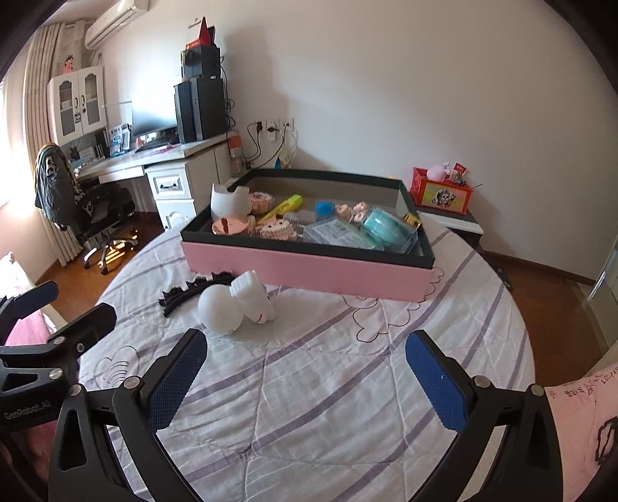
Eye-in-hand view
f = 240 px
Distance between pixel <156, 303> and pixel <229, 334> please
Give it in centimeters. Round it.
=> Approximately 11 cm.
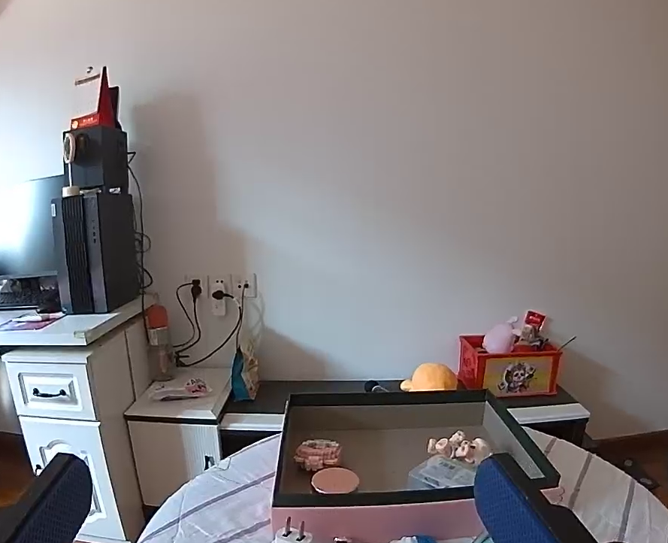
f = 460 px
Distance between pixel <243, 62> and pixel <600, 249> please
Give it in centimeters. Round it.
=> Approximately 151 cm.
